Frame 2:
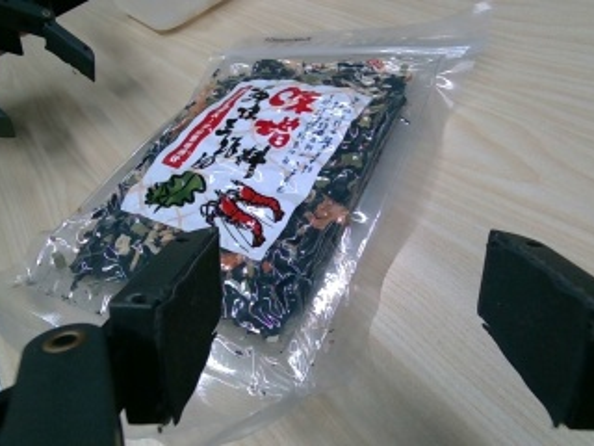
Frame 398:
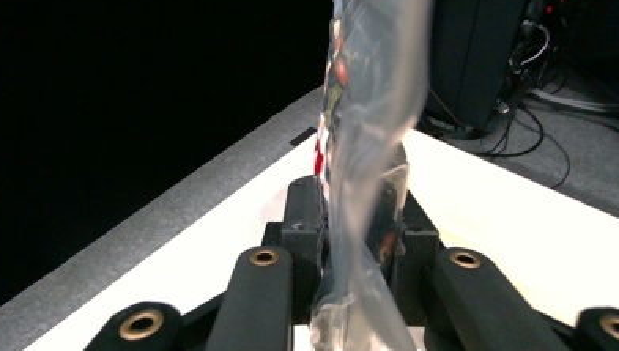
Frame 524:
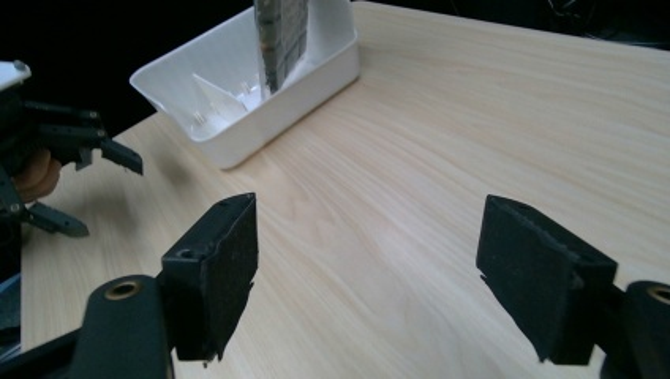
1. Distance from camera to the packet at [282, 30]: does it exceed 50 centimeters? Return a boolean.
false
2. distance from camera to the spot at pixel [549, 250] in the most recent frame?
The z-distance from the camera to the spot at pixel [549, 250] in the most recent frame is 7.0 centimeters.
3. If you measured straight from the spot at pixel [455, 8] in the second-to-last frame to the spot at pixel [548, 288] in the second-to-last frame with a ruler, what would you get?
As the crow flies, the spot at pixel [455, 8] in the second-to-last frame to the spot at pixel [548, 288] in the second-to-last frame is 103.3 centimeters.
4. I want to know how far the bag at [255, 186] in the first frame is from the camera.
The bag at [255, 186] in the first frame is at a depth of 20.0 centimeters.
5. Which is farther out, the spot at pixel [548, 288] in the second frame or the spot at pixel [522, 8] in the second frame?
Of the spot at pixel [548, 288] in the second frame and the spot at pixel [522, 8] in the second frame, the one farther from the camera is the spot at pixel [522, 8] in the second frame.
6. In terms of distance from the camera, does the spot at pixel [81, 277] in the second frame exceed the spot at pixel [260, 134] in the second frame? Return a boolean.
false
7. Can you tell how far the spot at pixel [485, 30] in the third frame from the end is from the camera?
The spot at pixel [485, 30] in the third frame from the end is at a depth of 25.8 centimeters.
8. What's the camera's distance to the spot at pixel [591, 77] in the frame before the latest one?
The spot at pixel [591, 77] in the frame before the latest one lies at roughly 131.0 centimeters from the camera.
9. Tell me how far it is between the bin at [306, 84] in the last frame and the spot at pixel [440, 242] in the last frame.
Measured in 3D, the distance from the bin at [306, 84] in the last frame to the spot at pixel [440, 242] in the last frame is 22.2 centimeters.
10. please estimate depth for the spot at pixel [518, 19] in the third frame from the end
The spot at pixel [518, 19] in the third frame from the end is at a depth of 25.5 centimeters.
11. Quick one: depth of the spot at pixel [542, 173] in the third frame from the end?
From the lens, the spot at pixel [542, 173] in the third frame from the end is about 17.8 centimeters away.
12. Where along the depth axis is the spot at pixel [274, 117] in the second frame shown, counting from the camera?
The camera's distance to the spot at pixel [274, 117] in the second frame shown comes out to 121.3 centimeters.
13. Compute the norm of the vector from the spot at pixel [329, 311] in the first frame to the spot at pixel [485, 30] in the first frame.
Taking depth into account, the spot at pixel [329, 311] in the first frame and the spot at pixel [485, 30] in the first frame are 21.6 centimeters apart.
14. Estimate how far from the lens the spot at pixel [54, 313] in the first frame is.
The spot at pixel [54, 313] in the first frame has a depth from the camera of 20.7 centimeters.
